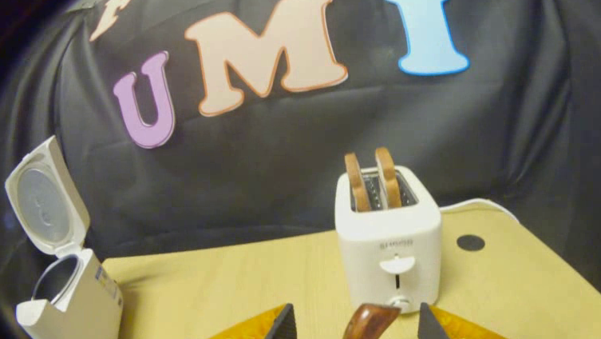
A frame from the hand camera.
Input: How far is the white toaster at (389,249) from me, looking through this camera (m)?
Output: 0.244 m.
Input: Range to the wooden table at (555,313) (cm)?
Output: The wooden table at (555,313) sits about 16.1 cm away.
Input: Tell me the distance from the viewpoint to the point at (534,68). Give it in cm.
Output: The depth is 41.7 cm.
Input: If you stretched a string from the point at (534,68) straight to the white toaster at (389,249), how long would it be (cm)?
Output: Roughly 67.9 cm in a straight line.
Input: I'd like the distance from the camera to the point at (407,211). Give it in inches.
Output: Somewhere near 10.4 in.
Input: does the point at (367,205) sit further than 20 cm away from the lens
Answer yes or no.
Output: Yes.
